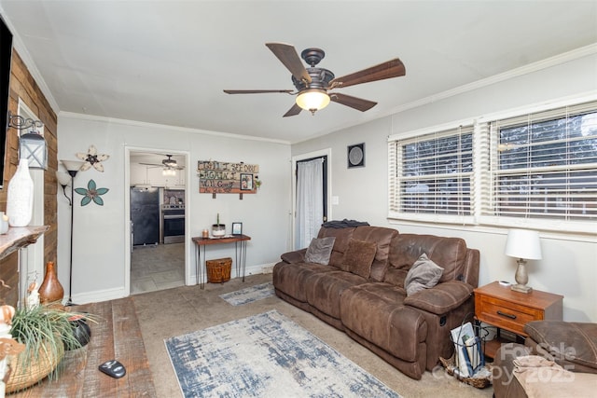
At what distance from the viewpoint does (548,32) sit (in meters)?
1.99

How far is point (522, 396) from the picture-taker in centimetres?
131

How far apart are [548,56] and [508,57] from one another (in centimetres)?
31

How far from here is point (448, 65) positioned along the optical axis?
2486 millimetres

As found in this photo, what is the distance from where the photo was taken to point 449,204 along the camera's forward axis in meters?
3.15

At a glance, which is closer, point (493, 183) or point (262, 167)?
point (493, 183)

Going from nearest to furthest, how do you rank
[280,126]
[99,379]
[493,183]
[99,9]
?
1. [99,379]
2. [99,9]
3. [493,183]
4. [280,126]

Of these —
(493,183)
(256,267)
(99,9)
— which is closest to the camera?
(99,9)

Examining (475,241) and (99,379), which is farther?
(475,241)

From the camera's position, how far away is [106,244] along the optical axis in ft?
13.1

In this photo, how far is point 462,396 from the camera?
6.68 ft

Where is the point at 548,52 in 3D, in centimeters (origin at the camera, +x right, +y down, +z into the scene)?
(194, -114, 226)

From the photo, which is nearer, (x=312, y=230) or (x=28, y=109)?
(x=28, y=109)

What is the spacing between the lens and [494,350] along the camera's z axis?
2.38 metres

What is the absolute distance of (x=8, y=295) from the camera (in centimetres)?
199

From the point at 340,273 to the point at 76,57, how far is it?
3199 mm

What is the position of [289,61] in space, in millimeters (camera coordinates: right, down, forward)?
(-49, -757, 1591)

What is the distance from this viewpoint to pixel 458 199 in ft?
10.0

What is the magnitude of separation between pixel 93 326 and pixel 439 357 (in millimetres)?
2429

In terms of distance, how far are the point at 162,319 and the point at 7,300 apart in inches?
62.6

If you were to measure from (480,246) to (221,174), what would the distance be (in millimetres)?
3830

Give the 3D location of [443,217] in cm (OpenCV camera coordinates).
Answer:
(157, 20, 314)

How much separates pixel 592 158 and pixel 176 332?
397 cm
